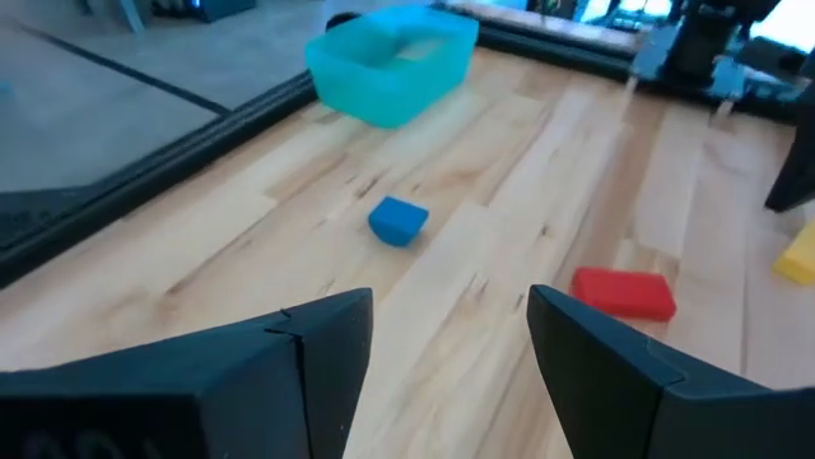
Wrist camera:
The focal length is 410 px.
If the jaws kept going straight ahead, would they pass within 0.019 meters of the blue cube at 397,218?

no

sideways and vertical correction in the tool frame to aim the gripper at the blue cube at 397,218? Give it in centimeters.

left 2.1 centimeters; down 4.2 centimeters

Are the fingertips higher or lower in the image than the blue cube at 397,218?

lower

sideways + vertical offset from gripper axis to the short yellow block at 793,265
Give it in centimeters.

right 27.7 centimeters; down 7.2 centimeters

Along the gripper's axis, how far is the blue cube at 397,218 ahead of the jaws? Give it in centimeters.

20.5 centimeters

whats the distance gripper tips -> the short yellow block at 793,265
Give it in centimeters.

34.2 centimeters

